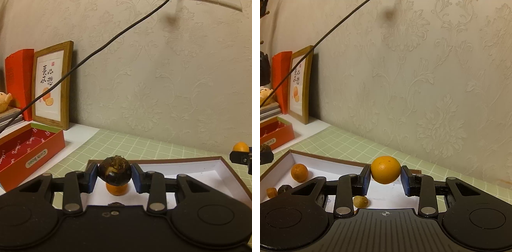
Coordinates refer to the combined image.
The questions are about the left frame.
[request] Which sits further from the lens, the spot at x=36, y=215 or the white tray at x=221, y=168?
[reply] The white tray at x=221, y=168
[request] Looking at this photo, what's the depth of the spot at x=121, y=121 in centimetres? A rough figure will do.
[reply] 53 centimeters
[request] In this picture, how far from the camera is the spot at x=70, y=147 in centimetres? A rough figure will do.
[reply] 42 centimeters
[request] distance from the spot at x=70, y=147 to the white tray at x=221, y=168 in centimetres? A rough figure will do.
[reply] 44 centimeters
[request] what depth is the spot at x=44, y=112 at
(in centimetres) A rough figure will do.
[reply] 56 centimeters
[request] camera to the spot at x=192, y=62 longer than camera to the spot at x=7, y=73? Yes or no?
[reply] No
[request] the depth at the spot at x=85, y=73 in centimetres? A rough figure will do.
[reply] 52 centimeters
